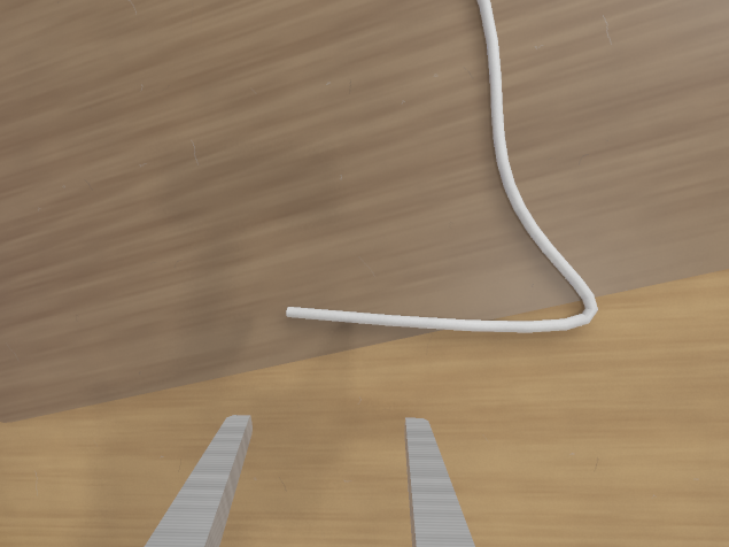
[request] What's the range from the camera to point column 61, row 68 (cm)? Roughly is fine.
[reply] roughly 23cm
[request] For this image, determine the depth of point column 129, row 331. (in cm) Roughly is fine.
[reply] roughly 22cm
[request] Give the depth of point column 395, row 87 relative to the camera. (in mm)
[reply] roughly 203mm
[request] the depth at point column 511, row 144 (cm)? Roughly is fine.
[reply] roughly 20cm
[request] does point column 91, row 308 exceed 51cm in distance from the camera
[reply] no
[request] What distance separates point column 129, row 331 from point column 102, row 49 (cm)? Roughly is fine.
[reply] roughly 14cm
